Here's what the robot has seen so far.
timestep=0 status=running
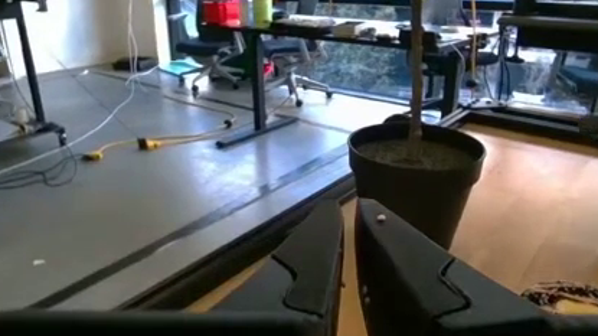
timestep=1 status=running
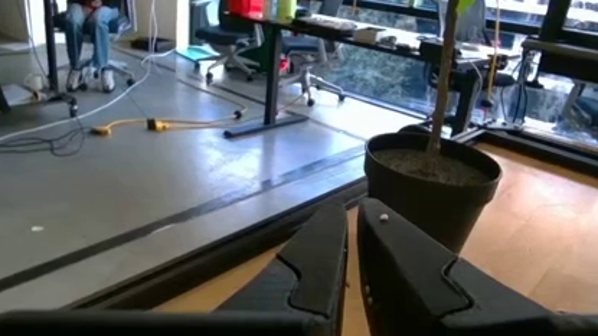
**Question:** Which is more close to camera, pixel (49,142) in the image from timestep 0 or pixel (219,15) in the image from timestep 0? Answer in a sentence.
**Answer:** Of pixel (49,142) in the image from timestep 0 and pixel (219,15) in the image from timestep 0, the shallower in depth is pixel (219,15) in the image from timestep 0.

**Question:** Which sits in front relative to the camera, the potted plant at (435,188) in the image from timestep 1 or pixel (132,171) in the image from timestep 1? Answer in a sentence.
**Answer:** In the comparison between the potted plant at (435,188) in the image from timestep 1 and pixel (132,171) in the image from timestep 1, the closer to the camera is the potted plant at (435,188) in the image from timestep 1.

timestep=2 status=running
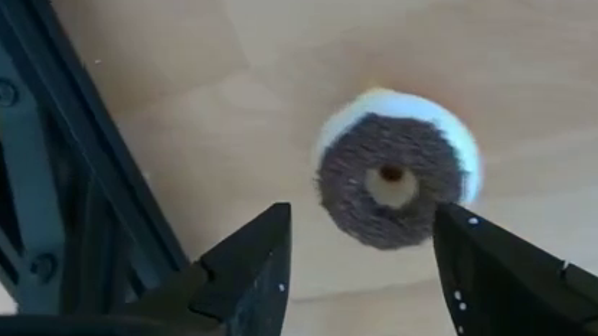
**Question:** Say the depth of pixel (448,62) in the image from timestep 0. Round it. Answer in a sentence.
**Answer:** As far as I can tell, pixel (448,62) in the image from timestep 0 is 6 feet from the camera.

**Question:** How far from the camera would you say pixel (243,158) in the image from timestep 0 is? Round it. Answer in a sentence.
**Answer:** Measured from the camera, pixel (243,158) in the image from timestep 0 is 7 feet away.

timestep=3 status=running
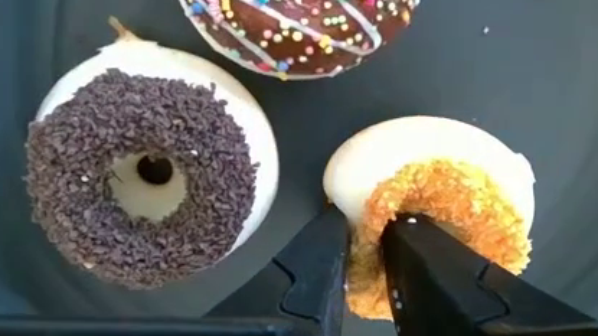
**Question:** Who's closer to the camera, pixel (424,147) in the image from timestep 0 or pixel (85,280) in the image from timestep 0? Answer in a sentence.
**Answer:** From the camera's viewpoint, the closer of pixel (424,147) in the image from timestep 0 and pixel (85,280) in the image from timestep 0 is pixel (424,147) in the image from timestep 0.

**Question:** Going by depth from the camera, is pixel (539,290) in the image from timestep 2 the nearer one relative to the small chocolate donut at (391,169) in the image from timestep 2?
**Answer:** Yep

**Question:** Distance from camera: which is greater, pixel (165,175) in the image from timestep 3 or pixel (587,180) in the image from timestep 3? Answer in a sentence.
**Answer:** In terms of distance to the camera, between pixel (165,175) in the image from timestep 3 and pixel (587,180) in the image from timestep 3 the larger belongs to pixel (587,180) in the image from timestep 3.

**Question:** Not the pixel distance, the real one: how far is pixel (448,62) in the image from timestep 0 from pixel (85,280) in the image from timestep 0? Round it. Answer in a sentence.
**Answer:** In the real scene, pixel (448,62) in the image from timestep 0 and pixel (85,280) in the image from timestep 0 are separated by 5 feet, point to point.

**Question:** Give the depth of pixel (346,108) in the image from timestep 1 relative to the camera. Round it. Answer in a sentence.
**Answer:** Pixel (346,108) in the image from timestep 1 is at a depth of 9 feet.

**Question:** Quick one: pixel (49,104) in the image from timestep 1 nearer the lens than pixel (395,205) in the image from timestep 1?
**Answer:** Nope

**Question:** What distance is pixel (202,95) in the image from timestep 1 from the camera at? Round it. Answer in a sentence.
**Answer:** Pixel (202,95) in the image from timestep 1 sits 9 feet from the camera.

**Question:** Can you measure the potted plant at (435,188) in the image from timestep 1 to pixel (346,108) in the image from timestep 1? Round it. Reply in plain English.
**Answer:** Straight-line distance, the potted plant at (435,188) in the image from timestep 1 to pixel (346,108) in the image from timestep 1: 8 feet.

